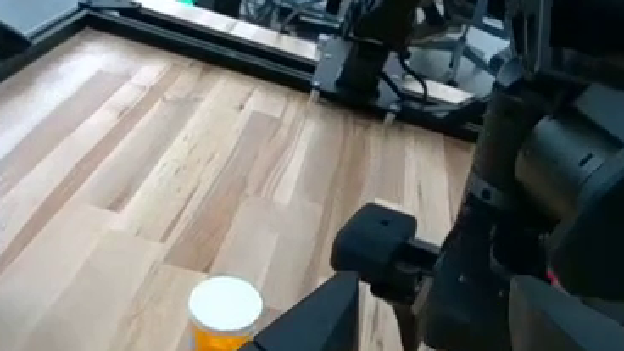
- the round white cap at column 224, row 297 aperture needed: 0.044 m
